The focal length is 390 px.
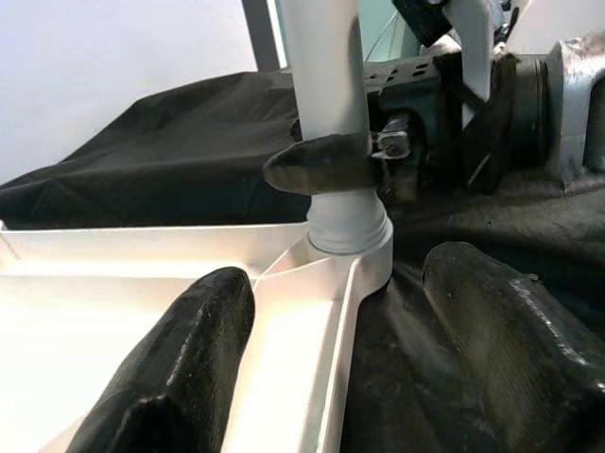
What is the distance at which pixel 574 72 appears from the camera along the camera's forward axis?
14.5 centimetres

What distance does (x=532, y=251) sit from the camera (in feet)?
0.809

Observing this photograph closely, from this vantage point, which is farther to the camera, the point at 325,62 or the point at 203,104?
the point at 203,104

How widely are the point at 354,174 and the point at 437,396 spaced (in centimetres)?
11.6

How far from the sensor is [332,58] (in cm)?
17.6

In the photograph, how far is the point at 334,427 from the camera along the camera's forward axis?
0.538 ft

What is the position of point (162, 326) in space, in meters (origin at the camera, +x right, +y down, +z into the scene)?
(-0.027, 0.019, 0.070)

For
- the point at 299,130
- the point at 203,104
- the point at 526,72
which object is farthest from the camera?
the point at 203,104

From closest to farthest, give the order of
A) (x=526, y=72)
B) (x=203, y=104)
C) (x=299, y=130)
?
(x=526, y=72), (x=299, y=130), (x=203, y=104)

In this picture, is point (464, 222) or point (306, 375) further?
point (464, 222)

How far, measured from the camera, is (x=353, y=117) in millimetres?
188

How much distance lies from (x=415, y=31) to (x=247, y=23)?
708mm

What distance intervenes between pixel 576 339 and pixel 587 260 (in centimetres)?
21.3

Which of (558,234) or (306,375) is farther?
(558,234)

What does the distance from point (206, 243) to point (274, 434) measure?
145 millimetres

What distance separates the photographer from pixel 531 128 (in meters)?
0.163

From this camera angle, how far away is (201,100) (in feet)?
1.809

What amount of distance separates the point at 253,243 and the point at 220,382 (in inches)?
7.78

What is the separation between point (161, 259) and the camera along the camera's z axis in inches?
11.46

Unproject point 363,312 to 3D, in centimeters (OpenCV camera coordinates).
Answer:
(3.3, 5.4, 23.7)

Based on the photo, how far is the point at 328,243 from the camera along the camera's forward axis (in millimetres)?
233

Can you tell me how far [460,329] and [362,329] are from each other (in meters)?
0.148

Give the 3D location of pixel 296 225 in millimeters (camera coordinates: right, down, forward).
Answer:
(-8, 0, 255)
